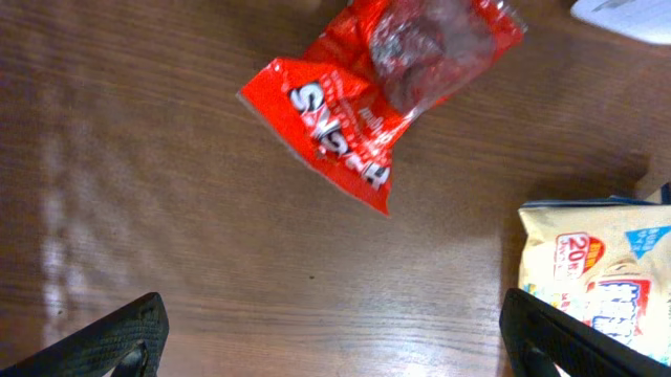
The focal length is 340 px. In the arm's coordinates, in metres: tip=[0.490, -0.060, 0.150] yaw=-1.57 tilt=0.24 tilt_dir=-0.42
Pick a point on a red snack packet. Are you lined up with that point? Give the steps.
Red snack packet: at (402, 50)
Going straight down, the gripper lands at: (314, 184)
Error right in the picture ~ 0.049 m
Error up in the picture ~ 0.086 m
Picture right, in the arm's axes = (cos(yaw), sin(yaw)) = (cos(-1.57), sin(-1.57)) = (0.001, -1.000)
Picture up, in the arm's axes = (-sin(yaw), cos(yaw)) = (1.000, 0.001)
Move = error right * picture right + error up * picture up = 0.049 * (0.001, -1.000) + 0.086 * (1.000, 0.001) = (0.086, -0.049) m
Target = tip + move = (0.490, -0.060) + (0.086, -0.049) = (0.576, -0.109) m
Distance to move = sqrt(0.086**2 + (-0.049)**2) = 0.099 m
Lined up (within 0.02 m)? 0.099 >= 0.02, so no
